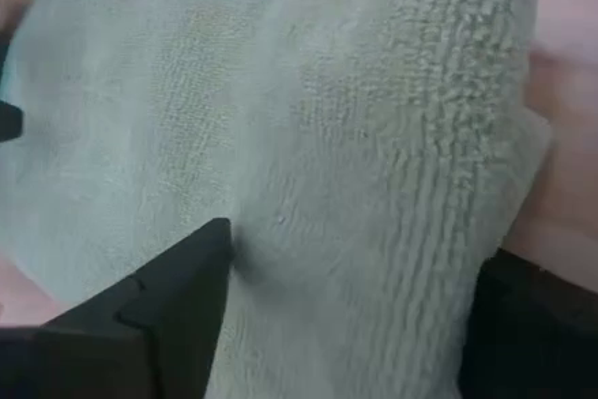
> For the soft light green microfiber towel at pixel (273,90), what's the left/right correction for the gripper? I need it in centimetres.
1.2 cm left
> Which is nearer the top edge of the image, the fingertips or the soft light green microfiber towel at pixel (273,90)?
the soft light green microfiber towel at pixel (273,90)
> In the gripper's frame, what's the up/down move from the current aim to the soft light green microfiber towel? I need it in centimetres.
3.3 cm up
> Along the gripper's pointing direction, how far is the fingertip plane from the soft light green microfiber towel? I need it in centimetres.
0.7 cm
